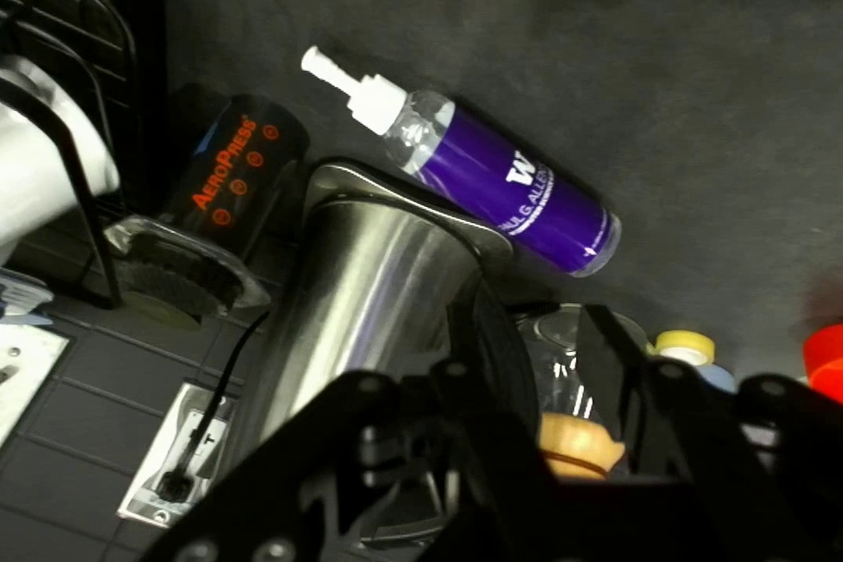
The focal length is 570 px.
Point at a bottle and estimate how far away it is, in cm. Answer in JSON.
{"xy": [447, 149], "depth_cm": 30.2}
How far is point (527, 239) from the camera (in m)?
0.346
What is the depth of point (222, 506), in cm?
8.5
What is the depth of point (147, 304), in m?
0.416
